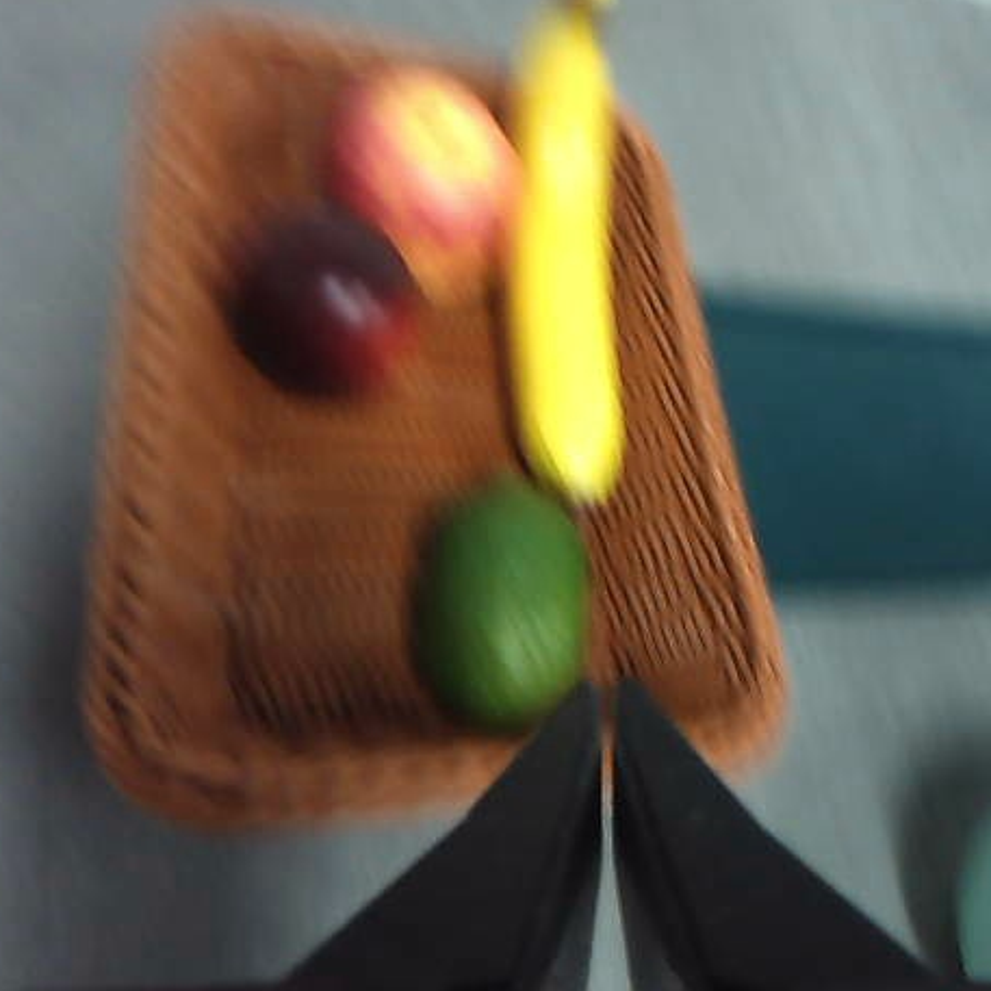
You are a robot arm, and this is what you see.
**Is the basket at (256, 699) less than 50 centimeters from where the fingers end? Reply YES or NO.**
YES.

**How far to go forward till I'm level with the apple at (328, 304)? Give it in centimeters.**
Roughly 21.0 centimeters ahead of the tips.

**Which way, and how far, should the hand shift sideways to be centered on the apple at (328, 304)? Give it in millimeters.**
It comes to 91 millimeters to the left.

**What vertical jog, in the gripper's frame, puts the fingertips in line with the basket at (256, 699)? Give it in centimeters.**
You'd move 10.0 centimeters down.

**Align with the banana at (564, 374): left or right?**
Looks like left.

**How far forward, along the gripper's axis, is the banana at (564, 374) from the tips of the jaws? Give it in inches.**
9.8 inches more.

